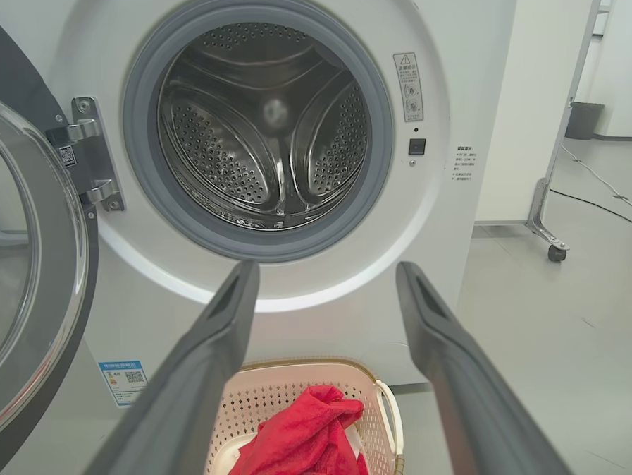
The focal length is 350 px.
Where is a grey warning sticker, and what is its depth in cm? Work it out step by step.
Pixel: (406, 63)
Edges: (404, 53), (416, 120)
Span in pixels = √((416 − 404)² + (120 − 53)²) = 68 px
Physical span ≈ 7.1 cm
Depth = focal length × physical span / span in pixels = 350 × 7.1 / 68 = 36.5 cm
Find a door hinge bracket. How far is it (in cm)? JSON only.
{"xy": [77, 140], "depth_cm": 36.2}
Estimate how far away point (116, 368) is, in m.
0.519
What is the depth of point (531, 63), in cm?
93.2
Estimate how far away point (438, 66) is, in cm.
36.2
